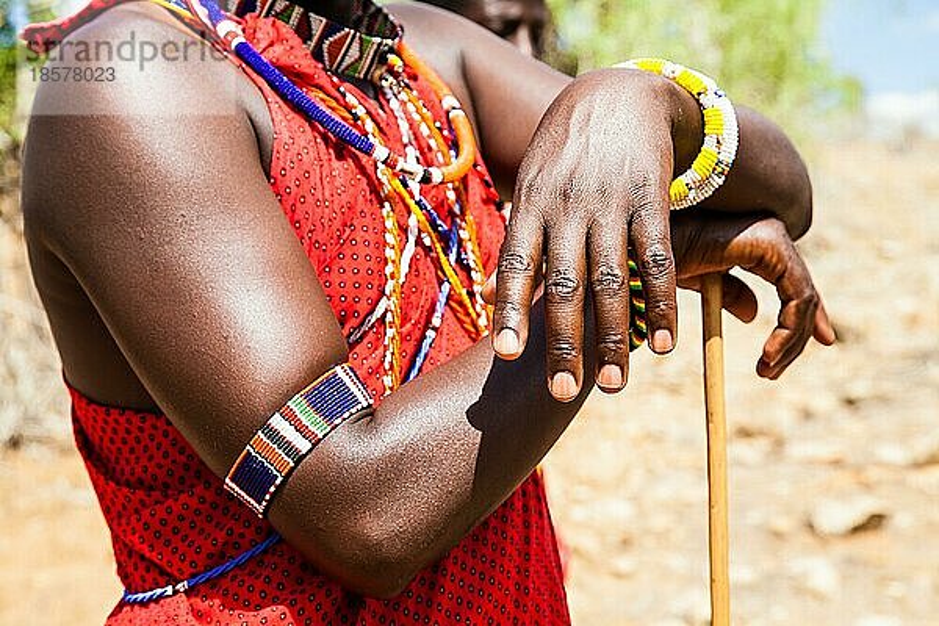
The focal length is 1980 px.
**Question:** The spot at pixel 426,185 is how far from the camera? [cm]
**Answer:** 116.5 centimetres.

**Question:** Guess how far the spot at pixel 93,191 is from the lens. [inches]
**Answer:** 39.6 inches.

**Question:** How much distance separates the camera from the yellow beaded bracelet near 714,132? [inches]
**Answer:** 44.0 inches.

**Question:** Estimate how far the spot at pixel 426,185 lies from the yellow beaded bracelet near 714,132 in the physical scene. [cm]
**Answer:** 17.3 centimetres.

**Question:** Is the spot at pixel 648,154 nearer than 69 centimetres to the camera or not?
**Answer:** No.

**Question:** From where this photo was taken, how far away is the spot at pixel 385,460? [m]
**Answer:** 0.998 metres.

